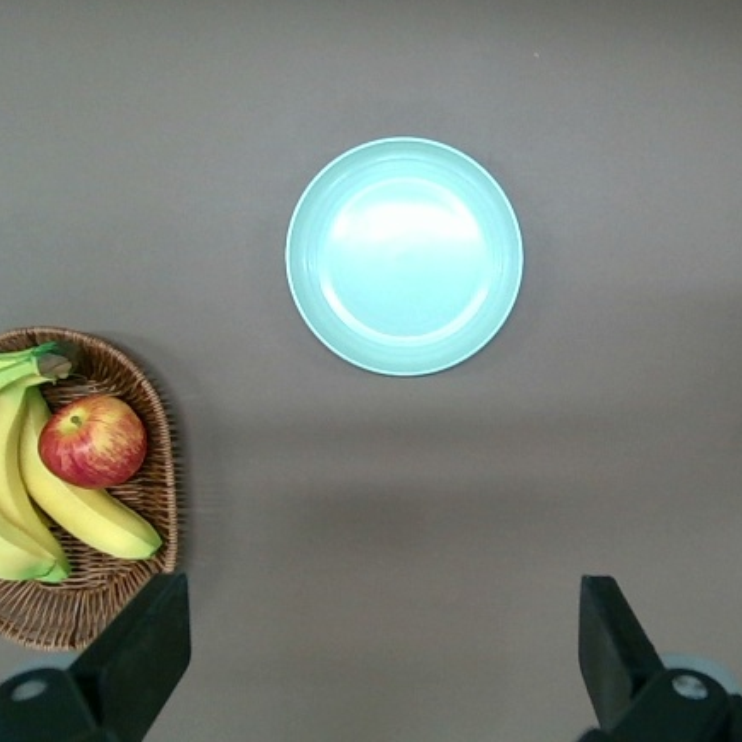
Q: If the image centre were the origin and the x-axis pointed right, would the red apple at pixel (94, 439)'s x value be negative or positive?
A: negative
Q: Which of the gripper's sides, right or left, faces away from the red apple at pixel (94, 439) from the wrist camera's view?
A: right
